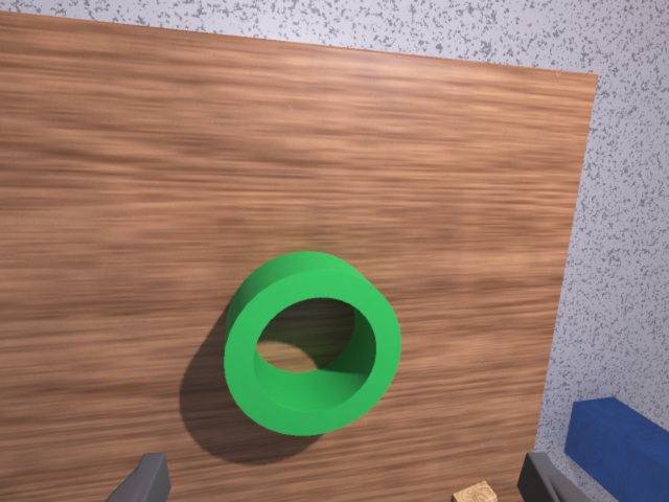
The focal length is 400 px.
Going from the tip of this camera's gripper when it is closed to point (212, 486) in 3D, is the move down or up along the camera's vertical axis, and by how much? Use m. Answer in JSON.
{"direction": "down", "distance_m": 0.109}

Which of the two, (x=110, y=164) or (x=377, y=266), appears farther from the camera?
(x=377, y=266)

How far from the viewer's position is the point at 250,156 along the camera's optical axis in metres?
0.251

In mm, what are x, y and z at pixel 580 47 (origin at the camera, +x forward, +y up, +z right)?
(1238, 635, 769)

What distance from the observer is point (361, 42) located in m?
1.080

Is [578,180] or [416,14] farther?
[416,14]

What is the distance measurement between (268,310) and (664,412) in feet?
7.234

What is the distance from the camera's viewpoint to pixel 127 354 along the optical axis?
0.261 metres

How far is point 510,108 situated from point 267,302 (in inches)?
8.66

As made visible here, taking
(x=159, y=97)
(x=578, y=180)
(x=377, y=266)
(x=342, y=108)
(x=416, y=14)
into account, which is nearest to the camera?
(x=159, y=97)

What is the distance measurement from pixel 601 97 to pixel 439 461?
1.409m

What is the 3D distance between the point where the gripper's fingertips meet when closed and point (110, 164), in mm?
212

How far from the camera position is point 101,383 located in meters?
0.261

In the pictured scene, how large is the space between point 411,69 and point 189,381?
25.9 cm

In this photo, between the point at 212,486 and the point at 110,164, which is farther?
the point at 212,486

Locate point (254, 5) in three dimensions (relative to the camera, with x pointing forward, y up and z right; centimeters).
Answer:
(100.0, 61.8, -20.2)

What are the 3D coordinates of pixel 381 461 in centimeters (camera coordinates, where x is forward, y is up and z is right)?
(33.0, -17.5, 3.9)

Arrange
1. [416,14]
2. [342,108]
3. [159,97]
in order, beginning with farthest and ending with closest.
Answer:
[416,14]
[342,108]
[159,97]

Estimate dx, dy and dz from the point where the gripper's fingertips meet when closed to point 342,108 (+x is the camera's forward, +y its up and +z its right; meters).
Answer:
(0.135, 0.160, 0.001)

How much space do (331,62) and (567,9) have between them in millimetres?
1331

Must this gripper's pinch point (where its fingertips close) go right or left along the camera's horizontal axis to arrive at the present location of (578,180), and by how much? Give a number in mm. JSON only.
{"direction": "right", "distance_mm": 189}

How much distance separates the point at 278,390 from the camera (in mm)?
258

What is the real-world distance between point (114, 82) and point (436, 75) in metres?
0.199

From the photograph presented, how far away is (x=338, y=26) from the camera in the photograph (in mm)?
1057

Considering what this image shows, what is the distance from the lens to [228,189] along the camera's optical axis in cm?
25.2

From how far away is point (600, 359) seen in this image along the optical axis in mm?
1562

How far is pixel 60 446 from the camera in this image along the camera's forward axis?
264 millimetres
